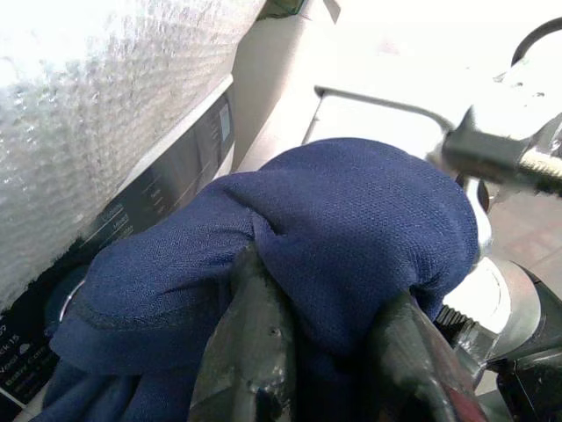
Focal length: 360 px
Q: The point at 149,386 or the point at 523,381: which one is farther away from the camera?
A: the point at 523,381
Q: Which is further into the scene, the point at 97,55 or the point at 310,177?
A: the point at 97,55
Q: Distance of the point at 140,403 relative to the point at 310,177?
A: 78 millimetres
Q: How far would I have to move to get from the point at 544,367 to the point at 516,267 in a straight line?
A: 68 millimetres
